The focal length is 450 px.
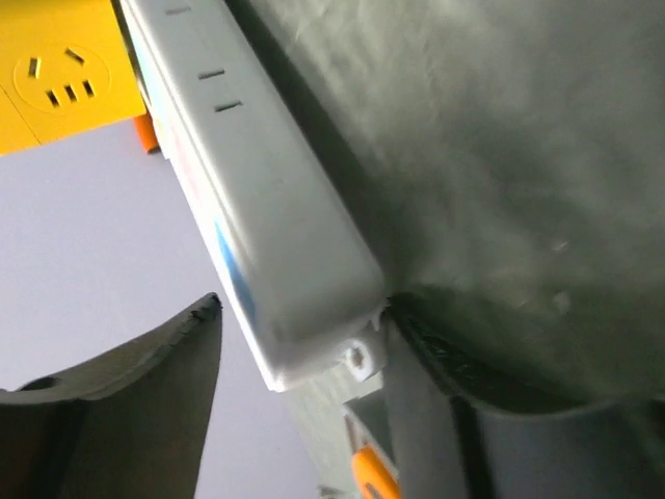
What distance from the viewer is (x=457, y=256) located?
0.338 ft

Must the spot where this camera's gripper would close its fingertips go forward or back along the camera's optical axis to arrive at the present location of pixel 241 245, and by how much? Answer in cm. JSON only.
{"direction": "back", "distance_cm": 3.6}

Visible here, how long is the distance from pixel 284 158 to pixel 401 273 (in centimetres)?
4.7

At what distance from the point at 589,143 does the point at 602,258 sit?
18 mm

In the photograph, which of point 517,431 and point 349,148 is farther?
point 349,148

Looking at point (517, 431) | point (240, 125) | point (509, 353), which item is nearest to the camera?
point (517, 431)

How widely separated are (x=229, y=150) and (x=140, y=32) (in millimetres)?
57

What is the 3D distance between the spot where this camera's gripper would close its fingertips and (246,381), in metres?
0.527

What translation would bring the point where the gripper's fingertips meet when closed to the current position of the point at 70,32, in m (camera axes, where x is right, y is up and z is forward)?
(-0.086, 0.097, 0.010)

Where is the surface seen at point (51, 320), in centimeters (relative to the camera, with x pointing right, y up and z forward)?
(-35.6, -9.0, 55.6)

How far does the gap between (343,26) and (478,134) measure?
0.153 ft

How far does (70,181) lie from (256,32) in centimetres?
53.0

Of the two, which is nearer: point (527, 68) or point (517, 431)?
point (517, 431)

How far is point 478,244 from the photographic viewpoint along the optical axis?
95 mm

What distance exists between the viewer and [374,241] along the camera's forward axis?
13.9 cm

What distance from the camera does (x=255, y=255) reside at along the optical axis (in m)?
0.111

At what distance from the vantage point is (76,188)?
58.0cm

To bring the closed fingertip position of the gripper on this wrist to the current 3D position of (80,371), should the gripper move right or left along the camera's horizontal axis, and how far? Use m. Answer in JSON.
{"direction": "left", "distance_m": 0.037}

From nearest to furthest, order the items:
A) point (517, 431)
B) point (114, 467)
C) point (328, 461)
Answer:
point (517, 431), point (114, 467), point (328, 461)

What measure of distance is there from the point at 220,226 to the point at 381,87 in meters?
0.055

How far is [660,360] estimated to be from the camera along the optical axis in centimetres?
6.7

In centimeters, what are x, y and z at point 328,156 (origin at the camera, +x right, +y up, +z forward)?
(-0.1, 3.0, 14.3)

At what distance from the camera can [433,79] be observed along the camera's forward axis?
0.283ft

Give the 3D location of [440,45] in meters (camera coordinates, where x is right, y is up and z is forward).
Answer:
(0.019, 0.037, 0.081)

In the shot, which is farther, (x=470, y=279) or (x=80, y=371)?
(x=470, y=279)

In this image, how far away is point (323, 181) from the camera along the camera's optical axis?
0.123 meters

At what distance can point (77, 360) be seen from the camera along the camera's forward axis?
0.562 meters
